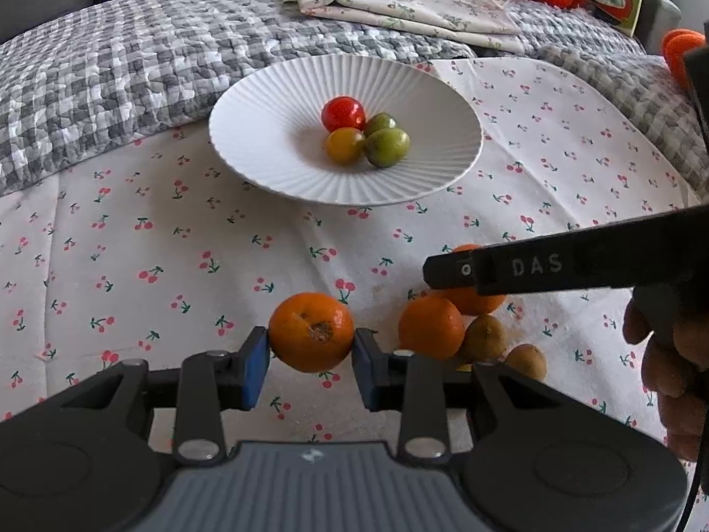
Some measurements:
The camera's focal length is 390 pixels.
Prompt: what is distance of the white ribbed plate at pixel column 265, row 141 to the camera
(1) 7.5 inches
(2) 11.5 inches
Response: 2

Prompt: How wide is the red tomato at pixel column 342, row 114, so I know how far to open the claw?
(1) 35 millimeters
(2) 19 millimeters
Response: 1

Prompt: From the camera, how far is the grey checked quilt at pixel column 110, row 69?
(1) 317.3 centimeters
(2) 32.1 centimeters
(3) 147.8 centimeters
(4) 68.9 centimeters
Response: 2

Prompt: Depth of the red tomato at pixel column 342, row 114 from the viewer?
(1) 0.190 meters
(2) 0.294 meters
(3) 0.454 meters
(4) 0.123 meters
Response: 2

